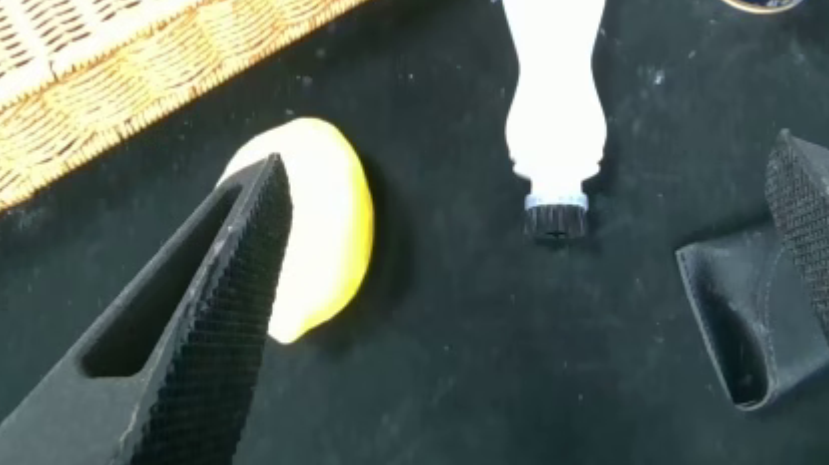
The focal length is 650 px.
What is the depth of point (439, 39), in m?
0.320
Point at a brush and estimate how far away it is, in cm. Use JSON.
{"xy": [551, 51], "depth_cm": 28.9}
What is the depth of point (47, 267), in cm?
28.4
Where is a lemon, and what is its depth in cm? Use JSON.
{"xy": [325, 227], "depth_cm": 24.4}
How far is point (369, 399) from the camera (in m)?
0.274
